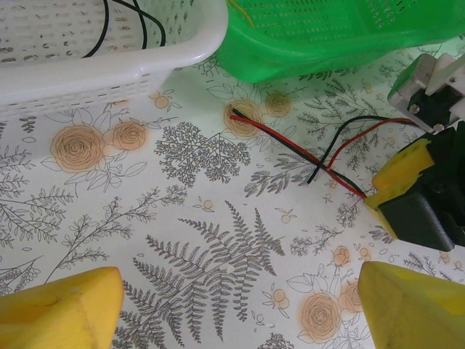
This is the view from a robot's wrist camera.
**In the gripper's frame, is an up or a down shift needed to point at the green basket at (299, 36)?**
You'd move up.

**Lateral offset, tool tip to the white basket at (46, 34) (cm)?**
Maybe 16.4 cm left.

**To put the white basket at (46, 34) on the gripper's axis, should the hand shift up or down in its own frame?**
It's up in the gripper's frame.

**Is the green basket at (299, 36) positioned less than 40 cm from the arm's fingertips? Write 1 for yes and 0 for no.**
1

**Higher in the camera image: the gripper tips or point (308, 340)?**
The gripper tips are higher in the camera image.

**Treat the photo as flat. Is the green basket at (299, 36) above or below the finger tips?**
The green basket at (299, 36) appears above the finger tips in the photo.

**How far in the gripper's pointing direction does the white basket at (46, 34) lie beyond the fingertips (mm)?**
Around 198 mm to go.

